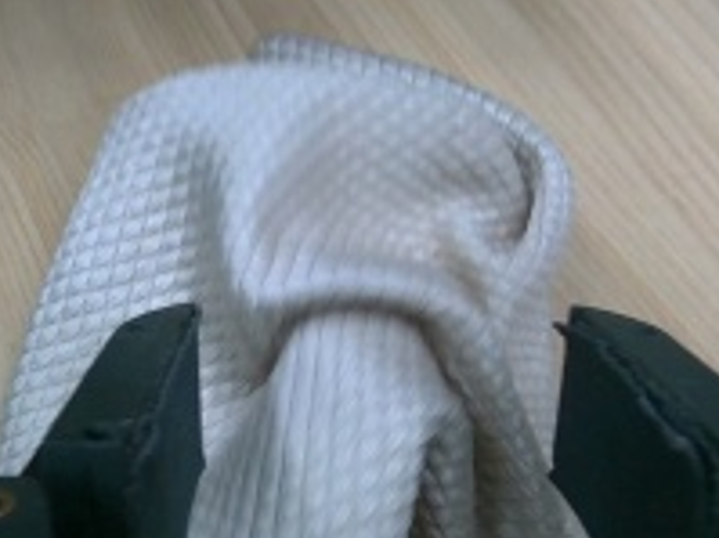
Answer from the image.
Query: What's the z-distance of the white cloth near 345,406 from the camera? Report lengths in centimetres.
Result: Looks like 10.0 cm.
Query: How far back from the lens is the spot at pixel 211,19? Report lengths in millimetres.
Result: The camera is 195 mm from the spot at pixel 211,19.
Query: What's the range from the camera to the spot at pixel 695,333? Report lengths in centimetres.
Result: I'd estimate 16.6 cm.
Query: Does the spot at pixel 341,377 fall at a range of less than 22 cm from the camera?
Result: Yep
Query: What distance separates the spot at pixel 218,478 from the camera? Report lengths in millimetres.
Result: 100 mm.
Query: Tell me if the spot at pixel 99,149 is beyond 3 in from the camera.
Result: Yep
